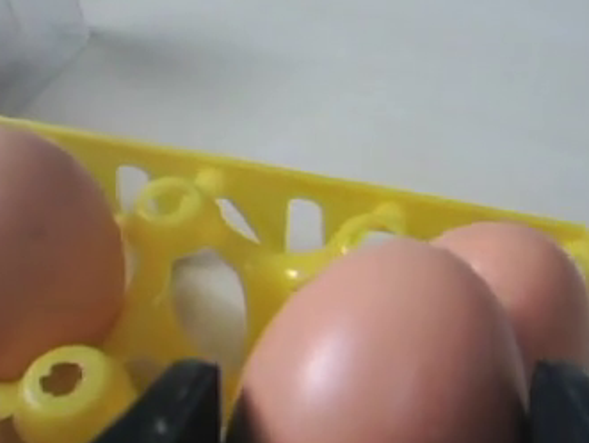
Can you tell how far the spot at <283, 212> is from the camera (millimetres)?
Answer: 218 mm
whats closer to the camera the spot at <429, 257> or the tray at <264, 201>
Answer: the spot at <429, 257>
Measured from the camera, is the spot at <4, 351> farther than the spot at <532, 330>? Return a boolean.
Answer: true
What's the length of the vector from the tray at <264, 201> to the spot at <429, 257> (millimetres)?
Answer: 100 mm
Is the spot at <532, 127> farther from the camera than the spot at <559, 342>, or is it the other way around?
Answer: the spot at <532, 127>
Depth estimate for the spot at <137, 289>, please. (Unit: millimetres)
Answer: 189 mm
